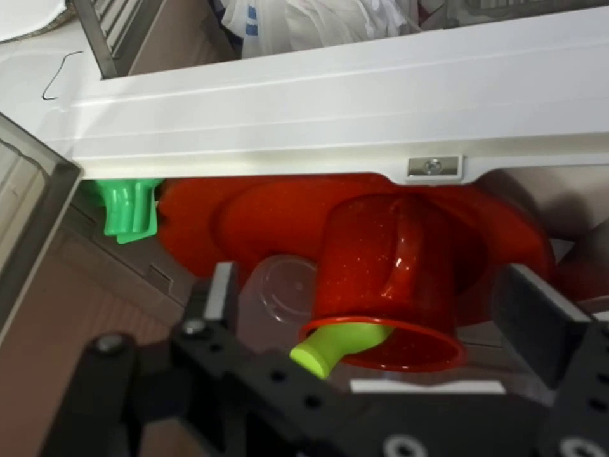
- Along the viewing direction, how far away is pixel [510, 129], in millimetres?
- 173 millimeters.
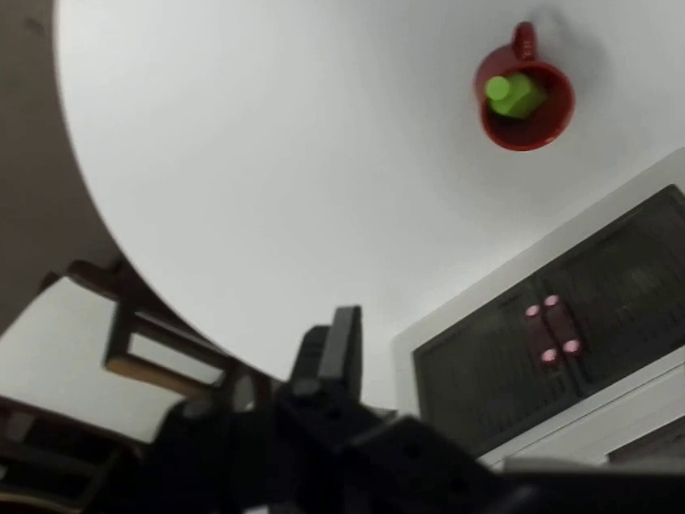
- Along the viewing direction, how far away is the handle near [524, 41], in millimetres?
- 573 millimeters.
